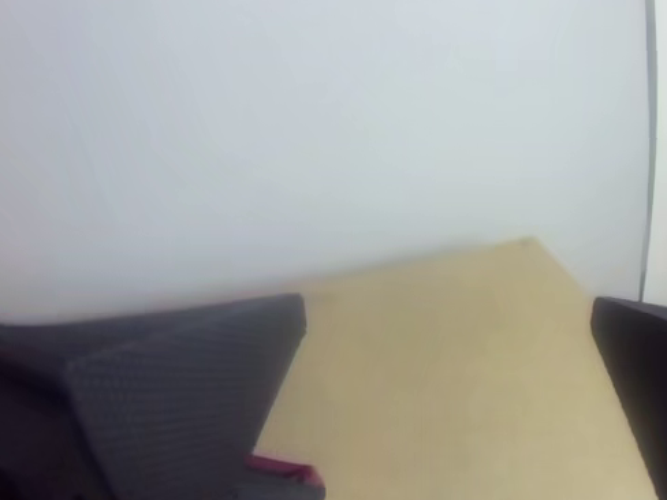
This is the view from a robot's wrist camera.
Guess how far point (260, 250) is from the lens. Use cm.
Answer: ~74.5 centimeters.
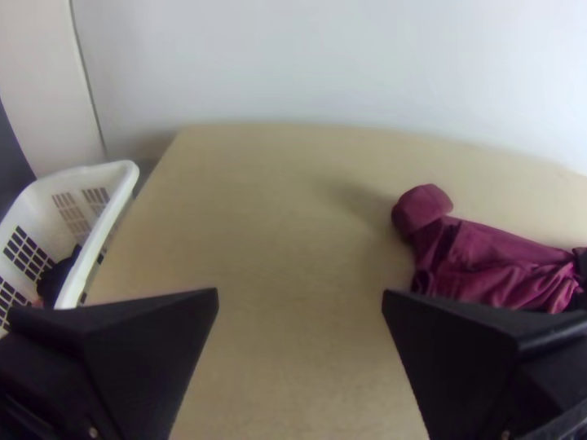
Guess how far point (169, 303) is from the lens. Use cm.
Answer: ~7.2 centimeters.
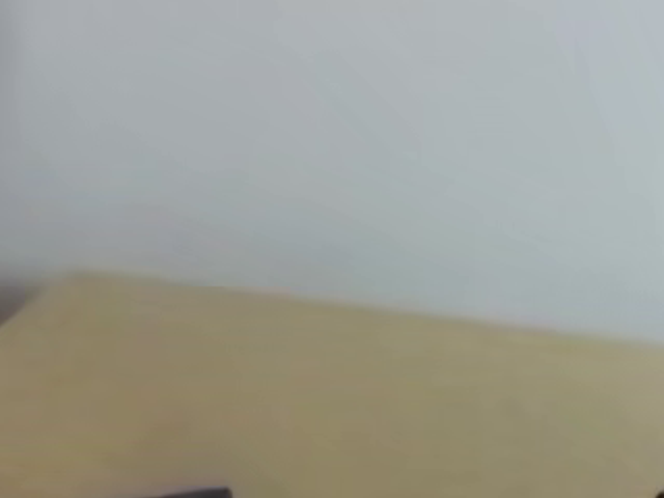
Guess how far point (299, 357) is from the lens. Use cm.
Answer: ~44.9 centimeters.
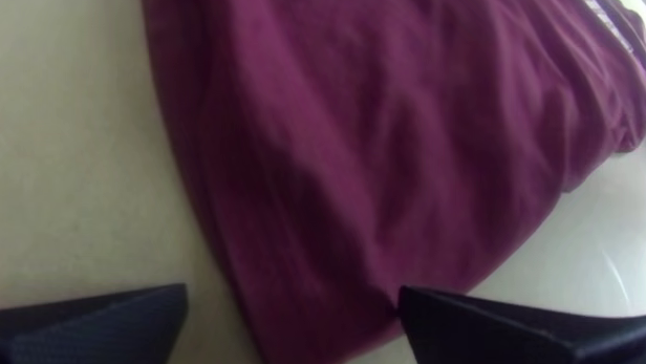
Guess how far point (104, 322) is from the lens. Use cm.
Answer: ~5.8 centimeters.
